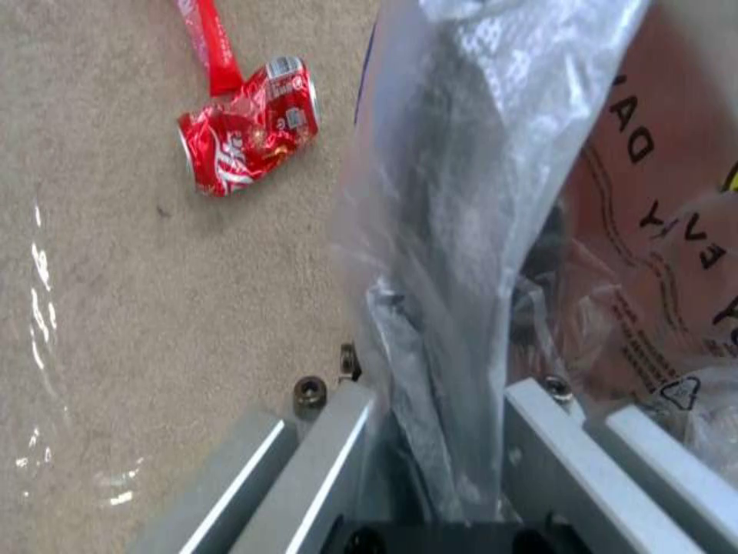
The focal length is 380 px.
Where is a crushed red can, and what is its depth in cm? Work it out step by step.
Pixel: (239, 139)
Endpoints: (188, 167), (314, 89)
Span in pixels = √((314 - 188)² + (167 - 89)²) = 148 px
Actual span ≈ 12.9 cm
Depth = focal length × actual span / span in pixels = 380 × 12.9 / 148 = 33.1 cm
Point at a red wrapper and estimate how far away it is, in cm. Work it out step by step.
Pixel: (208, 37)
Endpoints: (195, 50), (227, 38)
Span in pixels = √((227 - 195)² + (50 - 38)²) = 34 px
Actual span ≈ 3.1 cm
Depth = focal length × actual span / span in pixels = 380 × 3.1 / 34 = 34.6 cm
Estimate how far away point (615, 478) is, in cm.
6.7
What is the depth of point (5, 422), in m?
0.307
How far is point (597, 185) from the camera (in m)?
0.161
